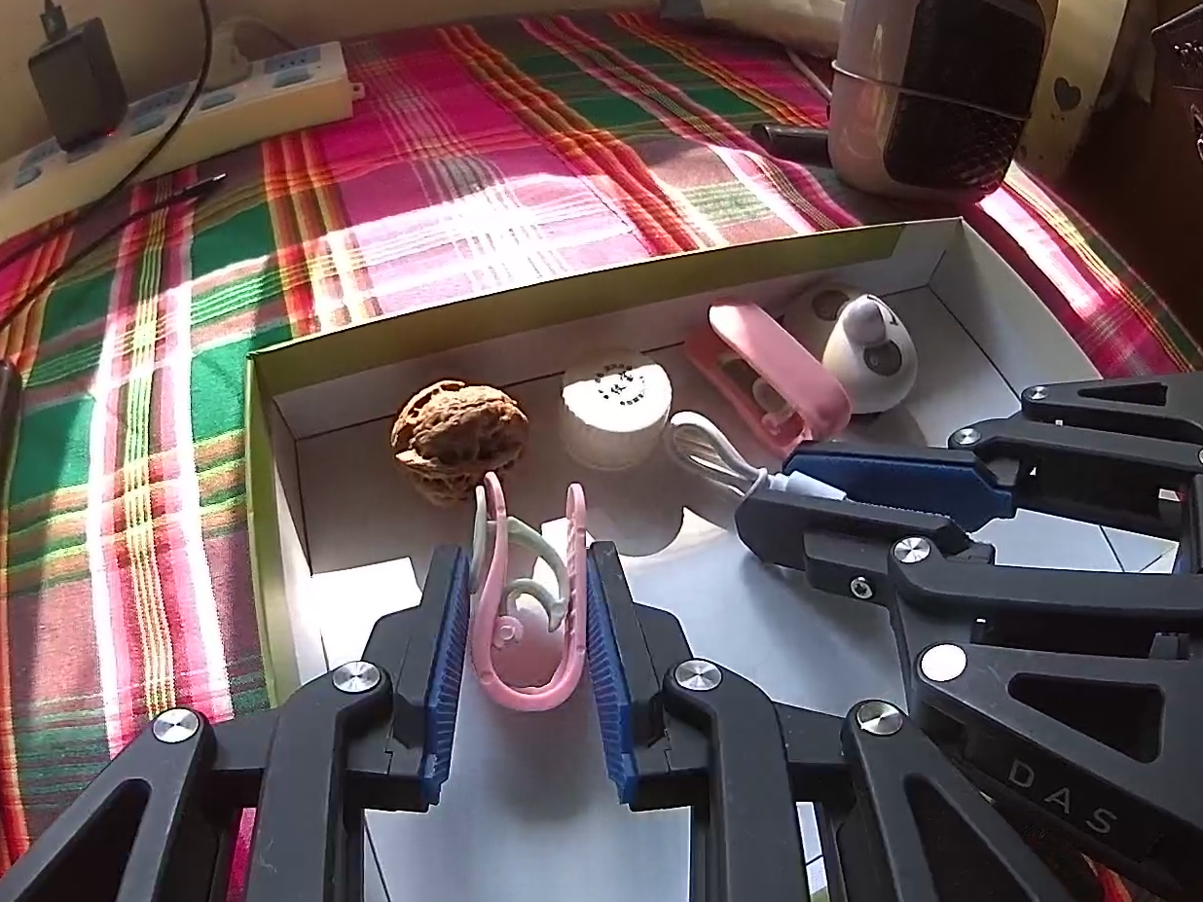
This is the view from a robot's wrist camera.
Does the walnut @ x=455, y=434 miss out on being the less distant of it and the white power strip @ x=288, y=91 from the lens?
No.

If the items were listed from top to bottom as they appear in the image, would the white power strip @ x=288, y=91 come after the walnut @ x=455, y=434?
No.

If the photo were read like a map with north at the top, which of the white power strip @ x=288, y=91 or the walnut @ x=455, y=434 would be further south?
The walnut.

